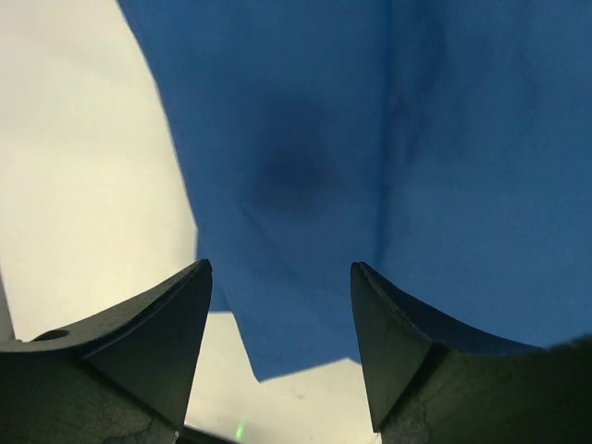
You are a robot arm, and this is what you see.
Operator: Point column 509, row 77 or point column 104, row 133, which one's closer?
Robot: point column 509, row 77
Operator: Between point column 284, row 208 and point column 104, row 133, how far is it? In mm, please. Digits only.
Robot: 113
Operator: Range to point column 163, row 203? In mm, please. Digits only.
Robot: 232
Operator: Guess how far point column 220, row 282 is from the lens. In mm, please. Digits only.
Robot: 251
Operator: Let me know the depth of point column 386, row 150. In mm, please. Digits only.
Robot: 181
